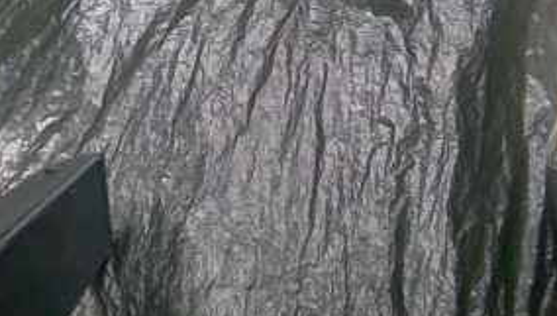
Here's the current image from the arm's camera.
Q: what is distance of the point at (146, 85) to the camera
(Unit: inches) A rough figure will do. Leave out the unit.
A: 4
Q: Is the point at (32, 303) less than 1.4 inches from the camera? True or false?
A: False.
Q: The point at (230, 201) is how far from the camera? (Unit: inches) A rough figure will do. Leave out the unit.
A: 4
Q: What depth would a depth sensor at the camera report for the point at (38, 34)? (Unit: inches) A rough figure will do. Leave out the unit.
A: 4
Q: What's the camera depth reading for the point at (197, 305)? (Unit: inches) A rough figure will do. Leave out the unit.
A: 3
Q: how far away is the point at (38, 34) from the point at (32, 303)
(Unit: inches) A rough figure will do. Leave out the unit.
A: 3
